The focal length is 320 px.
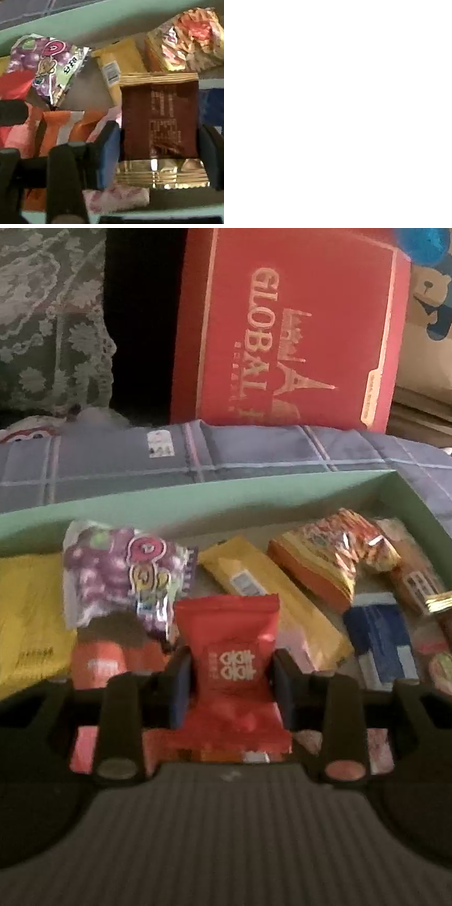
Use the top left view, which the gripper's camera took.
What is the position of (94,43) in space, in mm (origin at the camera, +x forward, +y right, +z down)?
(389, -23, -86)

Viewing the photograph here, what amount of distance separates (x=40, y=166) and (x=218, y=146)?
0.193 ft

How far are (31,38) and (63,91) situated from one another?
0.270 ft

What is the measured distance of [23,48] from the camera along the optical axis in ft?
1.186

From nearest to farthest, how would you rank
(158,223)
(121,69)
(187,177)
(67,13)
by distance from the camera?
(158,223)
(187,177)
(121,69)
(67,13)

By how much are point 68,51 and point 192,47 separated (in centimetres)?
14.4

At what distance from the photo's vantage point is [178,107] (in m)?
0.144

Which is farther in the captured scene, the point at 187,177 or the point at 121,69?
the point at 121,69

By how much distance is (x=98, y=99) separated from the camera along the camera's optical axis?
0.338 meters

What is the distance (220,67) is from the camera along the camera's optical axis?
0.966ft

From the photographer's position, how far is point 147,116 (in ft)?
0.480

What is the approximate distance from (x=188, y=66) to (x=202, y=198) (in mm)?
129

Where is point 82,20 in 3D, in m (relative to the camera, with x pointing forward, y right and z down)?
(0.366, -0.037, -0.109)

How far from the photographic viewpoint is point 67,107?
0.349m

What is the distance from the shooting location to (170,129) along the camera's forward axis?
141 mm

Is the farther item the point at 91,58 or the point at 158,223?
the point at 91,58

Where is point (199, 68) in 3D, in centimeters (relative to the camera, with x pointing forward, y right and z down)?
(29.9, 8.6, -4.1)

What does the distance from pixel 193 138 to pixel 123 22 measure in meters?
0.254

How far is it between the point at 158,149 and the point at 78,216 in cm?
8.1

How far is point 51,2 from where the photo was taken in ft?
1.668

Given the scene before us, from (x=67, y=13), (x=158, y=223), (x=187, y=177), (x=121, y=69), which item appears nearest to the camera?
(x=158, y=223)

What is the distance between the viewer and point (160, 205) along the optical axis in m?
0.238
